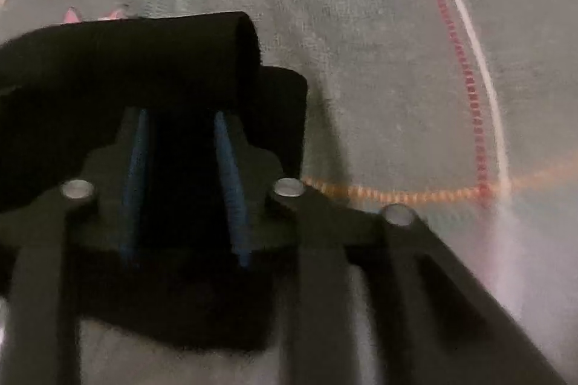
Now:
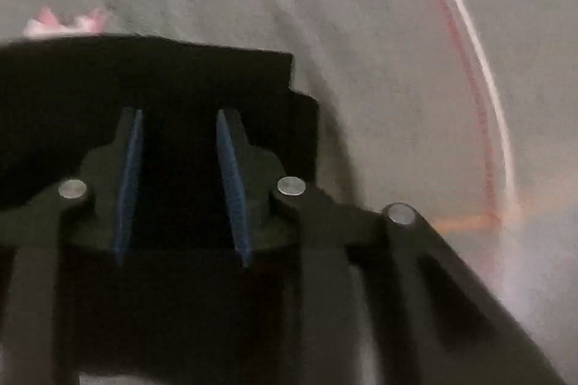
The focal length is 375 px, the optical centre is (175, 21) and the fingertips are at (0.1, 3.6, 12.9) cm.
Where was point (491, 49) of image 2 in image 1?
[482, 25]
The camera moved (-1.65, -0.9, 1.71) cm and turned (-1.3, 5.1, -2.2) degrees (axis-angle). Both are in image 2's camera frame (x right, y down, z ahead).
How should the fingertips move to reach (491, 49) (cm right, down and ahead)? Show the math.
In image 1: (482, 25)
Lens distortion: too large to triangulate
Depth by eye ≈ 13.5 cm
Right of the camera ≈ 15.6 cm
Down from the camera ≈ 1.4 cm
Offset = (right, down, depth) − fingertips = (15.6, 1.4, 13.5) − (0.1, 3.6, 12.9) = (15.5, -2.2, 0.6) cm
Would closing now pinch that exact spot? no
